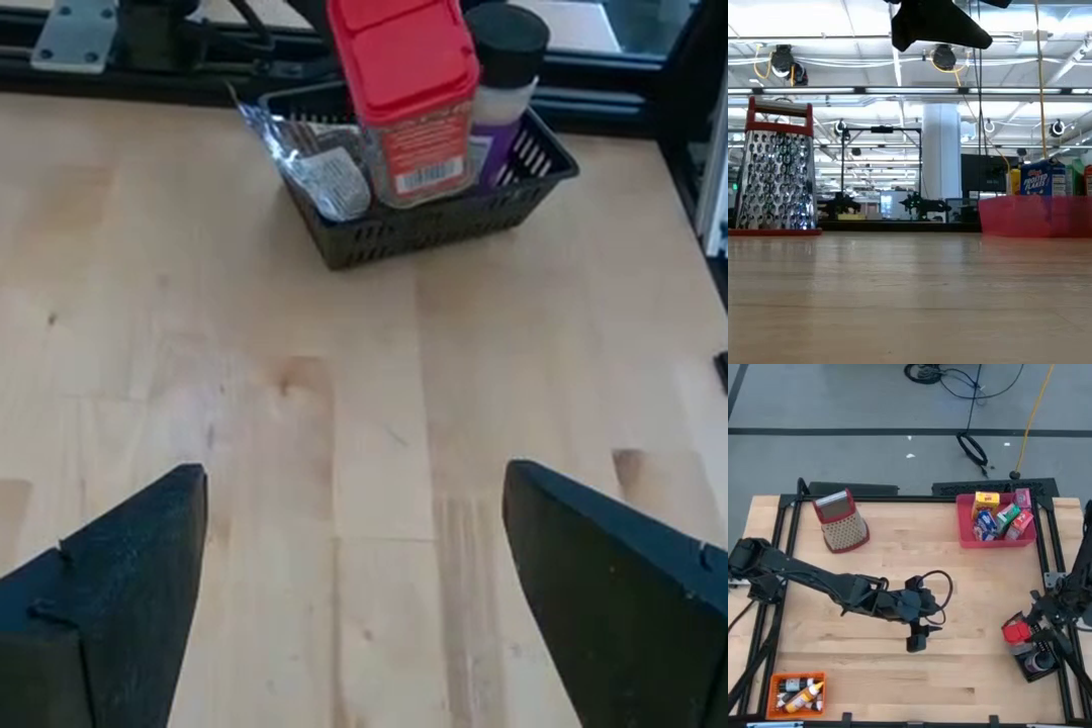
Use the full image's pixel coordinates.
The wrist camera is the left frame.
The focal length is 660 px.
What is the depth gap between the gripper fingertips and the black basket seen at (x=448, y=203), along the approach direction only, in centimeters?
Approximately 26.9 centimeters.
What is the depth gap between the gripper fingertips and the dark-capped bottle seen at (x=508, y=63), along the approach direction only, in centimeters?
Approximately 24.7 centimeters.
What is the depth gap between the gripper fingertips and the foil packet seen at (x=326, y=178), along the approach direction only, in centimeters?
Approximately 26.4 centimeters.
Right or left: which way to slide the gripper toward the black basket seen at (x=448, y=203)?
Right, no doubt.
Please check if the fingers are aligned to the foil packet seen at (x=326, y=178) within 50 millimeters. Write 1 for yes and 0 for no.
1
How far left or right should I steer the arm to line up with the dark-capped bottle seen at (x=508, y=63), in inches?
About 3.7 inches to the right, I think.
